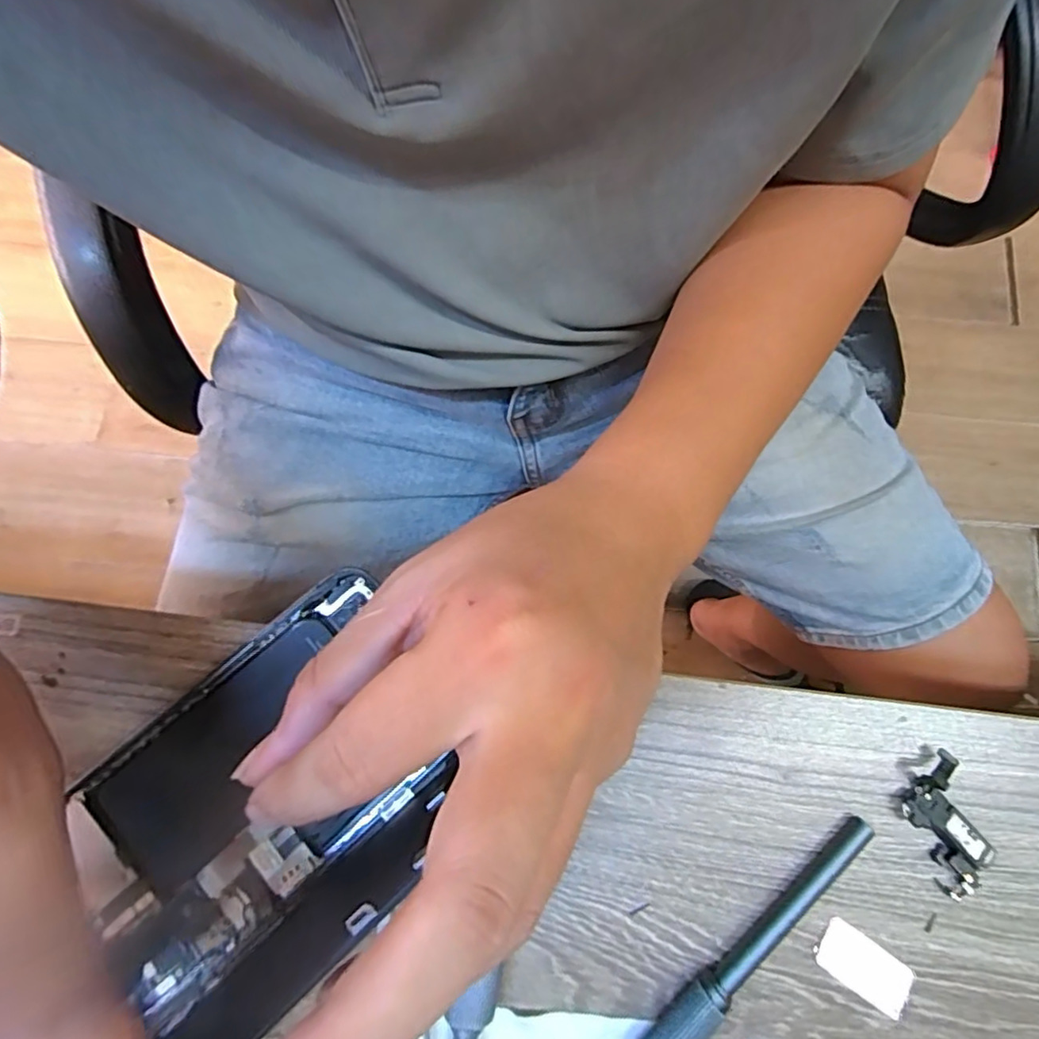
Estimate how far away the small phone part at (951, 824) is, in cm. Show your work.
Edges: (924, 773), (971, 894)
Physical size: about 4.4 cm
Size in pixels = sqrt((971 - 924)^2 + (894 - 773)^2) = 130 px
Focal length: about 600 px
Depth = focal length * physical size / size in pixels = 600 * 4.4 / 130 = 20.3 cm
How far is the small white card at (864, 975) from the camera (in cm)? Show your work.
Edges: (821, 937), (908, 999)
Physical size: about 3.6 cm
Size in pixels = sqrt((908 - 821)^2 + (999 - 937)^2) = 107 px
Depth = focal length * physical size / size in pixels = 600 * 3.6 / 107 = 20.2 cm
